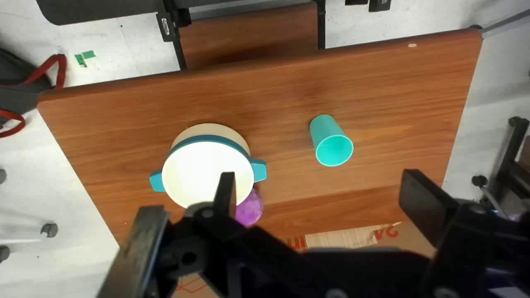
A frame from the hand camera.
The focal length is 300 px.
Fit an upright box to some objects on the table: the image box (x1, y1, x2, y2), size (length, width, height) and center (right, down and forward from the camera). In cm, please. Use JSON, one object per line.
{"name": "teal cup", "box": [309, 115, 354, 167], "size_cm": [5.4, 4.8, 6.2], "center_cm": [8.8, -1.6, 42.7]}

